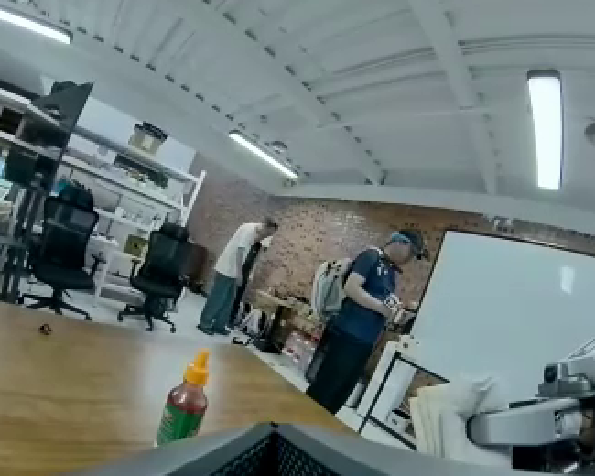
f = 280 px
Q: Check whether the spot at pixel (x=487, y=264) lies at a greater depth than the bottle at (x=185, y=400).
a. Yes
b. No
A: a
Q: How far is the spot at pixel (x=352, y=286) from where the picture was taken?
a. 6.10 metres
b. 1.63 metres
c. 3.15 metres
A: b
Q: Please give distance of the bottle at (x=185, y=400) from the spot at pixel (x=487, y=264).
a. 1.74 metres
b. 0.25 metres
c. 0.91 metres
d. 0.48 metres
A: a
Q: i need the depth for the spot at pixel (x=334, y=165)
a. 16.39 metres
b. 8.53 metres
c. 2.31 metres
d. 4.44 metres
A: d
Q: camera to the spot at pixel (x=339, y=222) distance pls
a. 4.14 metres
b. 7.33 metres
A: a
